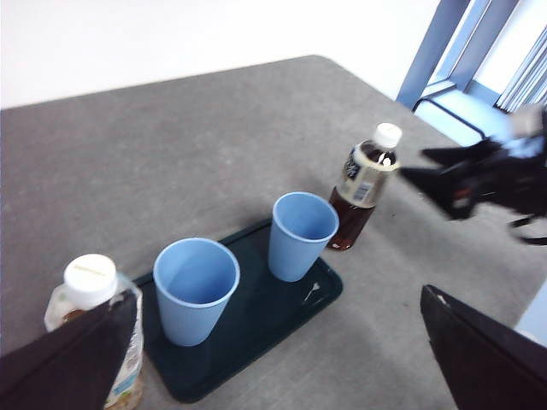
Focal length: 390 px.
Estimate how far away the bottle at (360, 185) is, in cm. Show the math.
Physical span ≈ 5.7 cm
Endpoints: (342, 175), (379, 195)
Span in the image = √((379 - 342)² + (195 - 175)²) = 42 px
Depth = focal length · physical span / span in the image = 390 · 5.7 / 42 = 52.9 cm
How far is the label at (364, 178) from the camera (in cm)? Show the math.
Physical span ≈ 5.9 cm
Endpoints: (343, 169), (383, 187)
Span in the image = √((383 - 343)² + (187 - 169)²) = 44 px
Depth = focal length · physical span / span in the image = 390 · 5.9 / 44 = 52.3 cm
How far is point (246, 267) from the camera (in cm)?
54.7
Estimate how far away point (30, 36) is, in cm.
60.4
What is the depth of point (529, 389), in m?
0.075
